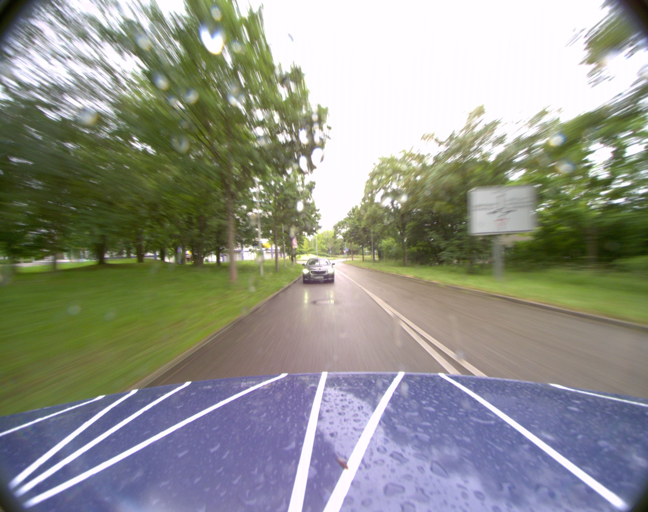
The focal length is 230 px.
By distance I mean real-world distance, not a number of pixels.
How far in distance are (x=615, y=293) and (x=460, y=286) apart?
414 centimetres

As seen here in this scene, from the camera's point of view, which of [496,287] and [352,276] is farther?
[352,276]

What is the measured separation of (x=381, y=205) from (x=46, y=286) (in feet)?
73.7

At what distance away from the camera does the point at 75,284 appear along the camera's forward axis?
8.23m

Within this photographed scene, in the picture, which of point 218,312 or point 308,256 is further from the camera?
point 308,256

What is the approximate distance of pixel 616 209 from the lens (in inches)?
528

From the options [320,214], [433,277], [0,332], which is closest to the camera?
[0,332]

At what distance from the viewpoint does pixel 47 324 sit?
16.6 ft

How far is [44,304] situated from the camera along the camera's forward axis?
5834 mm

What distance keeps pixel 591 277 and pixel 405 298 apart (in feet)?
25.7

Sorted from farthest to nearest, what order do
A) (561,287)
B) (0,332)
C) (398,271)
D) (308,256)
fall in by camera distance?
(308,256) > (398,271) > (561,287) > (0,332)

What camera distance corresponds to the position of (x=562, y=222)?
1598cm

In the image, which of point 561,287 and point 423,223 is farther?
point 423,223

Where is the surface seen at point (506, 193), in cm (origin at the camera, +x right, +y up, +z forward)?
(769, 274, 964)

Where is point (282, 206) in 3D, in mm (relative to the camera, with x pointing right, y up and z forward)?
(-3567, 4361, 19179)

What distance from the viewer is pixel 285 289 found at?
1108 cm

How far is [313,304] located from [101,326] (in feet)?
17.7

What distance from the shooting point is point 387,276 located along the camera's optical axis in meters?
16.9

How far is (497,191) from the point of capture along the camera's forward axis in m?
9.68

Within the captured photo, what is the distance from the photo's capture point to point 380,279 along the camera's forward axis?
14.8 m

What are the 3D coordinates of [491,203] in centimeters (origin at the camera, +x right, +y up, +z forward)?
(711, 234, 972)

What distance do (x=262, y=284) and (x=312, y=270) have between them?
9.41ft

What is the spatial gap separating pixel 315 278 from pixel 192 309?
23.2ft
